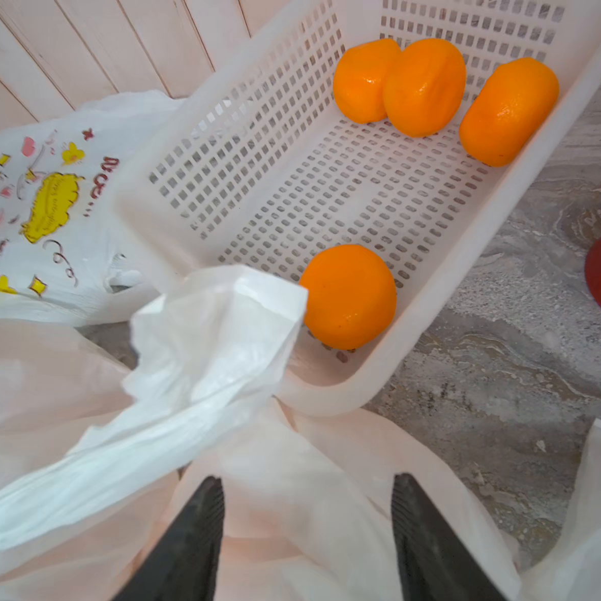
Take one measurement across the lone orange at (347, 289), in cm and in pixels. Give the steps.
Physical size ≈ 7.3 cm
Opposite edges: (342, 245), (355, 349)
Size in pixels = √((355 - 342)² + (349 - 245)²) = 105 px
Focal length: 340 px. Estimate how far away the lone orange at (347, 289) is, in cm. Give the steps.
Distance = focal length × physical size / size in pixels = 340 × 7.3 / 105 = 23.6 cm
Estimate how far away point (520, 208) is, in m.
0.297
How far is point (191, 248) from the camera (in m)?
0.327
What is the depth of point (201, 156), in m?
0.310
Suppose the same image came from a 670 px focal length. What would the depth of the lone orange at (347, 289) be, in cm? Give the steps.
Distance = focal length × physical size / size in pixels = 670 × 7.3 / 105 = 46.6 cm
